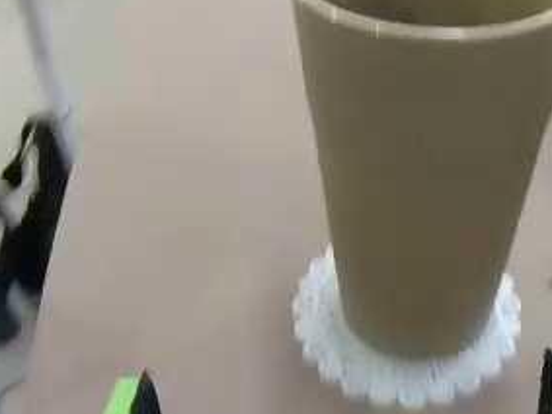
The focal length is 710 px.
(1) Point (433,172) closer than point (196,16)?
Solution: yes
(2) Which is closer to the camera if you compare point (426,26) and point (248,36)? Reply in plain English.
Solution: Comparing point (426,26) with point (248,36), the nearer to the camera is point (426,26).
(3) Give me the range from the camera to point (203,73). Roughly is fine. Reply in plain English.
Solution: Looking through the camera, point (203,73) is about 45 centimeters away.
(4) From the camera, how far is point (383,329)? Roughly is fine. Reply in plain English.
Solution: As far as I can tell, point (383,329) is 27 centimeters from the camera.
(5) camera to point (295,159) distance pls
Roughly is fine. Reply in plain English.
Solution: From where the picture was taken, point (295,159) is about 38 centimeters away.
(6) If you measured straight from point (196,16) to point (383,329) with a ruler, what would you get? Roughly is fine. Reply in plain English.
Solution: Taking depth into account, point (196,16) and point (383,329) are 33 centimeters apart.
